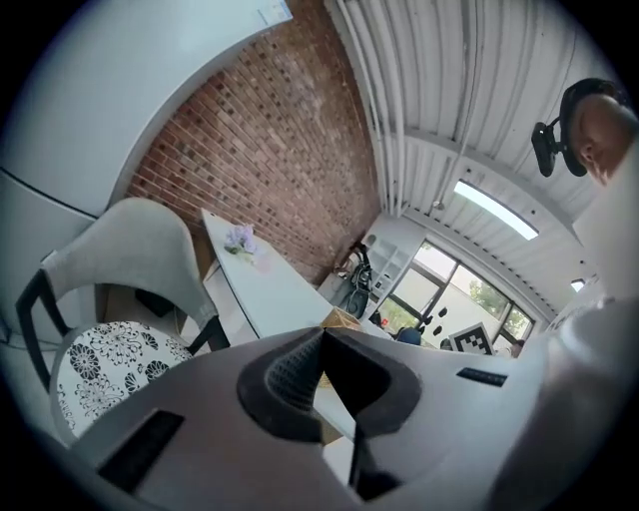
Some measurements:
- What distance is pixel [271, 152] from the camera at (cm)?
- 101.6 centimeters
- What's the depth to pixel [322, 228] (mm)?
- 2080 millimeters
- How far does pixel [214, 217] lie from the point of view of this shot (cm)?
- 81.6 centimeters
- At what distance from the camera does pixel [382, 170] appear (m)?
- 2.114 meters
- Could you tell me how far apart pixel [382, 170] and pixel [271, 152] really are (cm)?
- 182.0 centimeters
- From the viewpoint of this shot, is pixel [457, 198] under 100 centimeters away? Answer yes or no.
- no
